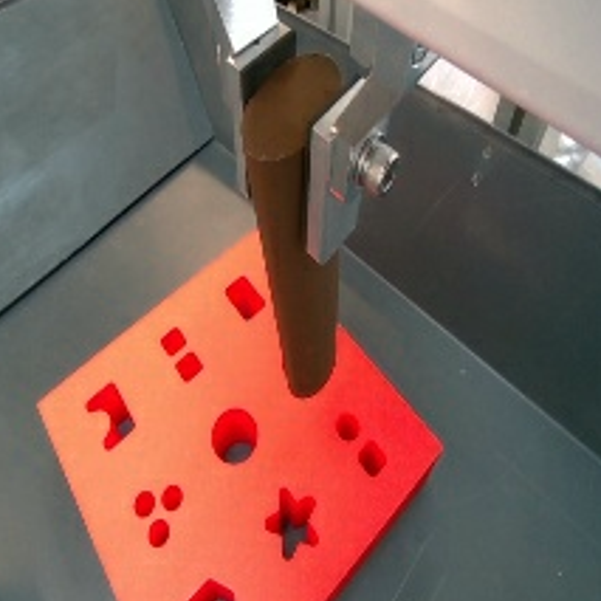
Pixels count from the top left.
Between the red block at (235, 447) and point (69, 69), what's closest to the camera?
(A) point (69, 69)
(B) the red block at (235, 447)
B
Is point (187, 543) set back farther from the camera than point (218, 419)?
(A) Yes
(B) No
B
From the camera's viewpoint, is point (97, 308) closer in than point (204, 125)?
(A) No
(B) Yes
B
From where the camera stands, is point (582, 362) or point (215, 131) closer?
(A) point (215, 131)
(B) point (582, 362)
B
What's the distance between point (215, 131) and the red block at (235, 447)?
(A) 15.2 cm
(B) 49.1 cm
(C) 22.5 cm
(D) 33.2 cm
D
